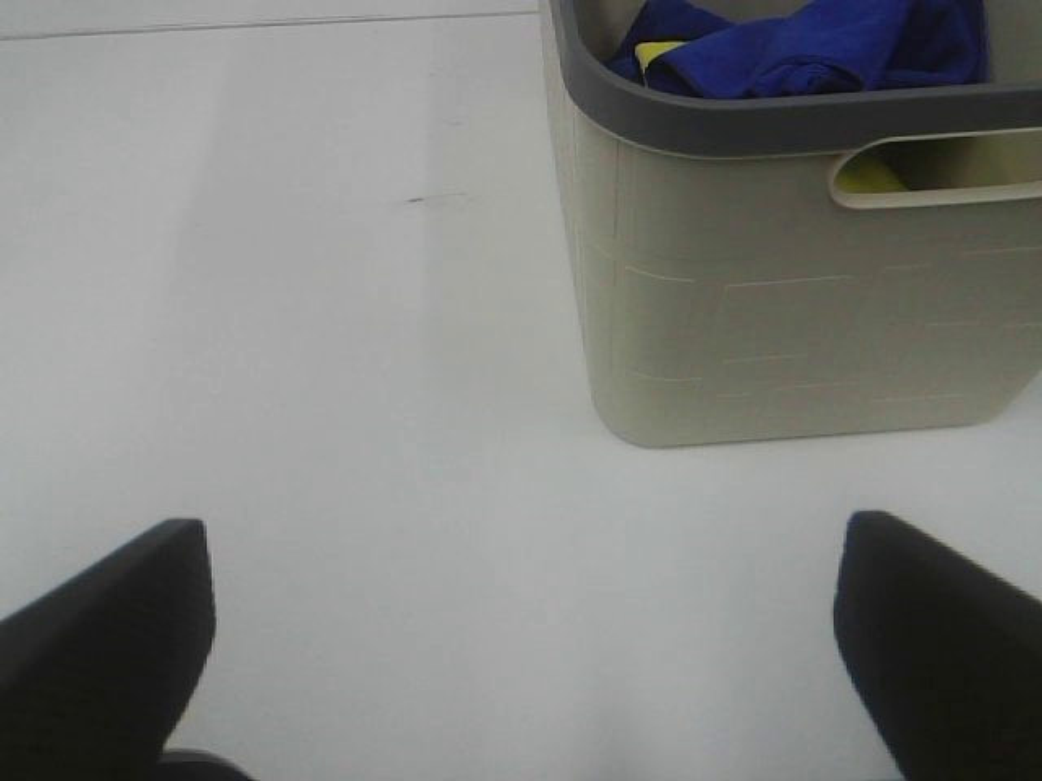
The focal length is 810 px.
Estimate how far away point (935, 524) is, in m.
0.389
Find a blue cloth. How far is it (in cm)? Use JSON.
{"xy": [798, 39], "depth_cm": 41.7}
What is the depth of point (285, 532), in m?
0.395
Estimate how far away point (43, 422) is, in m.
0.439
